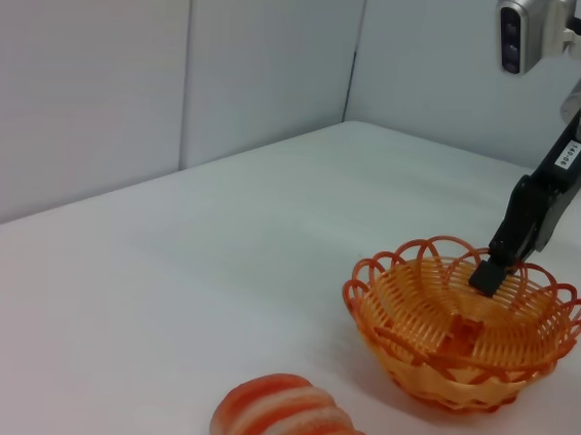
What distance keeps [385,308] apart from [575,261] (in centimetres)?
27.1

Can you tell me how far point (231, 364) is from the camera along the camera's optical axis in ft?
1.152

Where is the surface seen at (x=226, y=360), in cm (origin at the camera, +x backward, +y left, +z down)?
(-35.3, 3.6, 8.1)

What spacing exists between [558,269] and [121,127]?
15.52 inches

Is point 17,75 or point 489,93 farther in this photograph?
point 489,93

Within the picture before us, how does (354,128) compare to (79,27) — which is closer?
(79,27)

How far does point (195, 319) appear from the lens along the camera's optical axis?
1.268 feet

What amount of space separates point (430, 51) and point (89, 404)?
0.692 m

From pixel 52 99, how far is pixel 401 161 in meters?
0.441

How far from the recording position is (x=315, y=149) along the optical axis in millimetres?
763

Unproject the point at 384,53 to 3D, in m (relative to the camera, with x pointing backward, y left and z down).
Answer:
(-0.882, -0.131, -0.229)

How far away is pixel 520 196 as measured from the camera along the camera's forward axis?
1.214 feet

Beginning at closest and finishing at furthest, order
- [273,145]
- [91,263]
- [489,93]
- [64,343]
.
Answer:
[64,343] < [91,263] < [273,145] < [489,93]

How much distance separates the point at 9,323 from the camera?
35.5cm

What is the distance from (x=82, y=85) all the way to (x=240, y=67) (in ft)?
0.681

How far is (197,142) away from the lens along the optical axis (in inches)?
24.80

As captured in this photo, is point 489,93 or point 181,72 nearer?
point 181,72

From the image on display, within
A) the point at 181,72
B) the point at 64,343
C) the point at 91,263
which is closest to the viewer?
the point at 64,343

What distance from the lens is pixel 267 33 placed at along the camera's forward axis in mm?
674

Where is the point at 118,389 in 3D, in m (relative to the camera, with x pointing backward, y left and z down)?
(-0.319, 0.087, 0.087)

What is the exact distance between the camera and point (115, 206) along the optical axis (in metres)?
0.519

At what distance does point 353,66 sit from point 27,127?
55.1cm

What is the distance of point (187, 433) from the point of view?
0.979 ft
